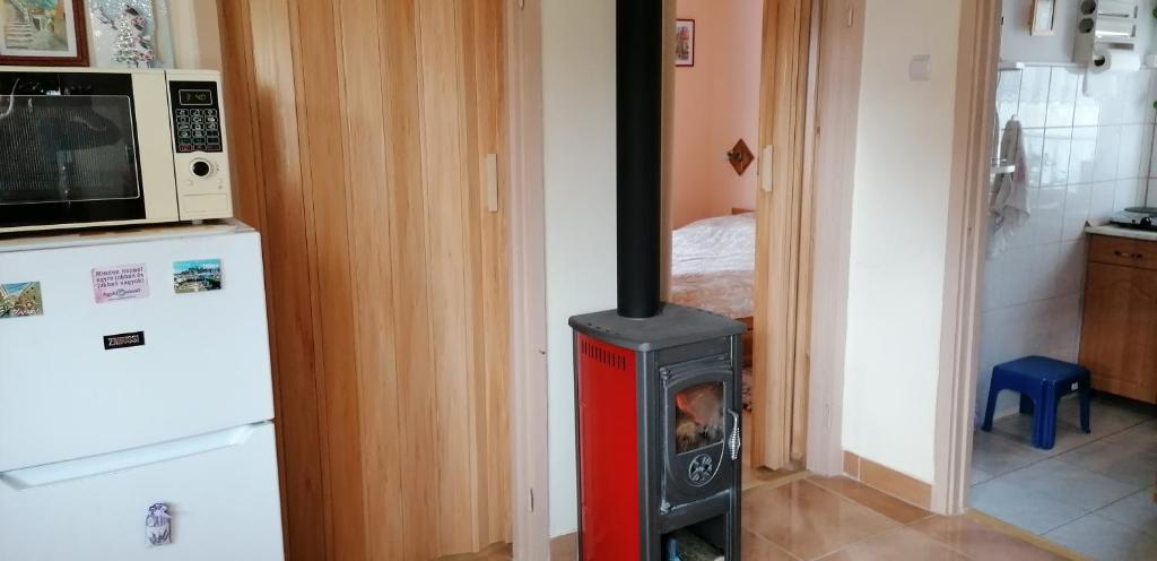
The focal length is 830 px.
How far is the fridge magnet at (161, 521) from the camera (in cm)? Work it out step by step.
Edges: (159, 502), (159, 546)
Real span ≈ 9.0 cm
Apparent span = 546 - 502 = 44 px
Depth = focal length · real span / apparent span = 830 · 9.0 / 44 = 169.8 cm
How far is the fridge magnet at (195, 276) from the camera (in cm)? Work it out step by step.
Edges: (172, 278), (223, 274)
Real span ≈ 10.3 cm
Apparent span = √((223 - 172)² + (278 - 274)²) = 51 px
Depth = focal length · real span / apparent span = 830 · 10.3 / 51 = 167.6 cm
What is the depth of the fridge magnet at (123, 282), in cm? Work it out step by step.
Edges: (92, 286), (148, 279)
Real span ≈ 10.8 cm
Apparent span = √((148 - 92)² + (286 - 279)²) = 56 px
Depth = focal length · real span / apparent span = 830 · 10.8 / 56 = 160.1 cm
